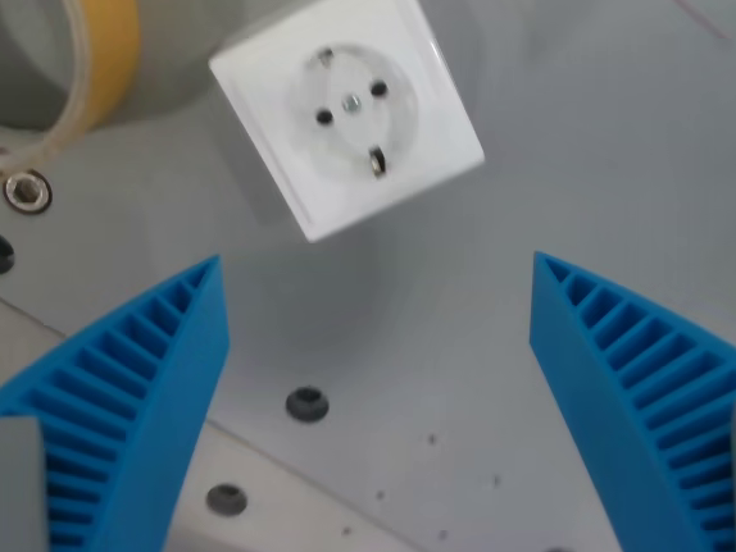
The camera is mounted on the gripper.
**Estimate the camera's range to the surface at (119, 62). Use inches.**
Approx. 9.7 in.

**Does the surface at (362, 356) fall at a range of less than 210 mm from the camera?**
Nope.

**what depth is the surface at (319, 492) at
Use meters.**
Approx. 0.342 m.

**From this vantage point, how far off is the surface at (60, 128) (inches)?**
Approx. 8.9 in.

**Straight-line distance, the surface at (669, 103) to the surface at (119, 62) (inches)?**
Approx. 7.3 in.

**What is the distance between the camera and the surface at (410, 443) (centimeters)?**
Approx. 33.1 cm.

